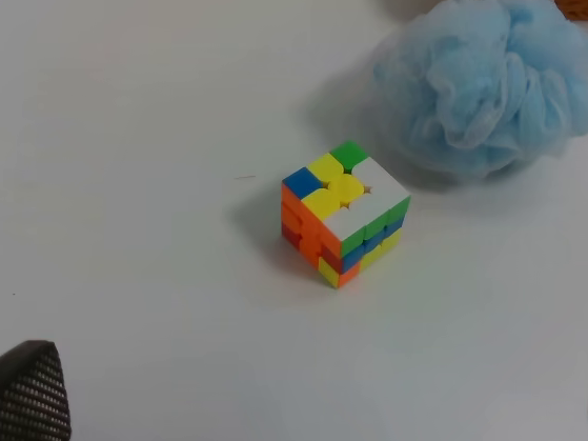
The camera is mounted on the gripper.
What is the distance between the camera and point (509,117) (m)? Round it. About 0.30 metres.
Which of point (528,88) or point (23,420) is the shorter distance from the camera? Point (23,420).
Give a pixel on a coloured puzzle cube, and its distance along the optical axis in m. (340,213), 0.29 metres
